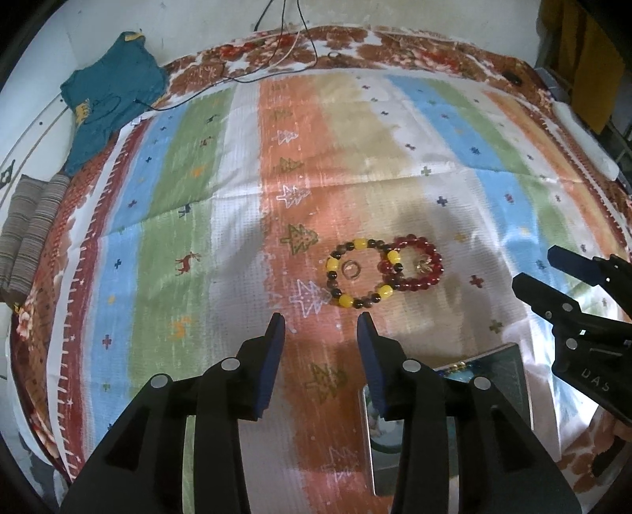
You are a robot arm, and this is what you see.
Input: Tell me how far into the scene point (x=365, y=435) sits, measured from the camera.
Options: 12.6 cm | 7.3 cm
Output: 12.6 cm
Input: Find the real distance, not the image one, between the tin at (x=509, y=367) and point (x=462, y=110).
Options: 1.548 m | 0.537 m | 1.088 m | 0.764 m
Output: 0.537 m
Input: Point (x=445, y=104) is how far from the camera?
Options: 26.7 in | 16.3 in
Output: 16.3 in
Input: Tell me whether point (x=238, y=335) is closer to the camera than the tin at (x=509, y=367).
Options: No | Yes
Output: No
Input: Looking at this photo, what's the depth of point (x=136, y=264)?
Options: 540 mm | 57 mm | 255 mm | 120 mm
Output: 255 mm
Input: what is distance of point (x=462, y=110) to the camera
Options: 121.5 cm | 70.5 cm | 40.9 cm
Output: 40.9 cm
